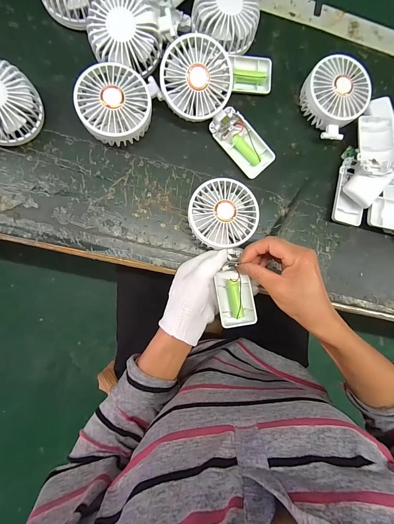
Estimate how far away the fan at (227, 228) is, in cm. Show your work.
Endpoints: (223, 178), (223, 327)
True size ≈ 18.7 cm
Size in the image = 327 − 178 = 149 px
Focal length ≈ 260 px
Depth = focal length × true size / size in the image = 260 × 18.7 / 149 = 32.6 cm
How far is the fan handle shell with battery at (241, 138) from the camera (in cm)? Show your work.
Endpoints: (216, 113), (264, 169)
True size ≈ 10.0 cm
Size in the image = √((264 − 216)² + (169 − 113)²) = 74 px
Depth = focal length × true size / size in the image = 260 × 10.0 / 74 = 35.1 cm
